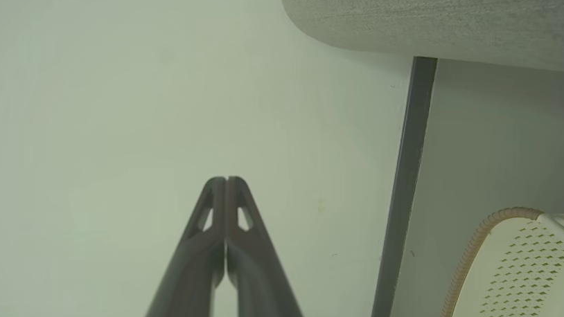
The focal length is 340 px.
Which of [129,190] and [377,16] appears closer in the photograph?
[377,16]

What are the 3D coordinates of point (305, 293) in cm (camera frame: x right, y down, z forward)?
(5.5, 31.8, 79.8)

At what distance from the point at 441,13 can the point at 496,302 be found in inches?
17.26

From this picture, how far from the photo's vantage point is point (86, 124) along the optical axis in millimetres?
531

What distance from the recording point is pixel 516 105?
53.3 cm

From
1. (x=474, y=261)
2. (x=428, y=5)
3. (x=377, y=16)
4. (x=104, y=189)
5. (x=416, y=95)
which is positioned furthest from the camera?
(x=416, y=95)

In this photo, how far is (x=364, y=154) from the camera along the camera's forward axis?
0.703 metres

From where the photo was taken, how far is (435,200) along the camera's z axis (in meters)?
0.711

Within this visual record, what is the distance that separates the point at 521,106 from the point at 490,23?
41.4cm

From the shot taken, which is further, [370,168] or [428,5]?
[370,168]

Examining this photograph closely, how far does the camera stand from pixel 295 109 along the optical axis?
628 mm

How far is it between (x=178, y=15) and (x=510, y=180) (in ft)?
1.855

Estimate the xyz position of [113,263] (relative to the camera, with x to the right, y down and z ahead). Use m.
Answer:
(-0.335, 0.209, 0.636)

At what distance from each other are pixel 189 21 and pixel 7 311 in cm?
66.9

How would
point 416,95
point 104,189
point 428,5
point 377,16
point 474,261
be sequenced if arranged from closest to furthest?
point 428,5 < point 377,16 < point 474,261 < point 104,189 < point 416,95

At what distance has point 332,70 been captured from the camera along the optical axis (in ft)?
2.038

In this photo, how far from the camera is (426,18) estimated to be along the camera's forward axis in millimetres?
226

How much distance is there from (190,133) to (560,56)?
1.657 ft

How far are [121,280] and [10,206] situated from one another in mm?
252

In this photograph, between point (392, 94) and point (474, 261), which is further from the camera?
point (392, 94)

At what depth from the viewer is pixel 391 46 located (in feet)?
1.044

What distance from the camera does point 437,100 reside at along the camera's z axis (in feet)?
2.232

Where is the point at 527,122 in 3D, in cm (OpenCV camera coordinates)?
(34.7, -5.0, 52.0)
